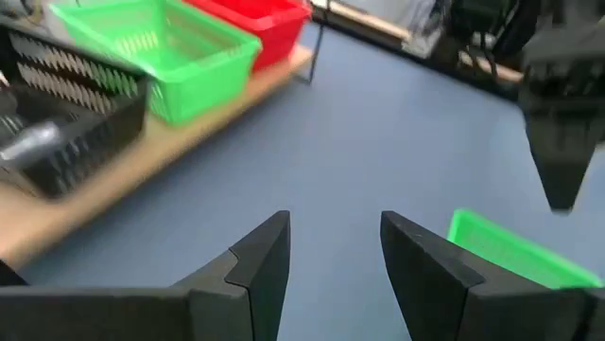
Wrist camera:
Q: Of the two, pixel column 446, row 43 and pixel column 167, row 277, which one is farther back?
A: pixel column 446, row 43
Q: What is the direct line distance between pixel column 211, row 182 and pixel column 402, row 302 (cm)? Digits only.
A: 24.9
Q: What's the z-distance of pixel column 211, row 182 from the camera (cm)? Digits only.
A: 30.2
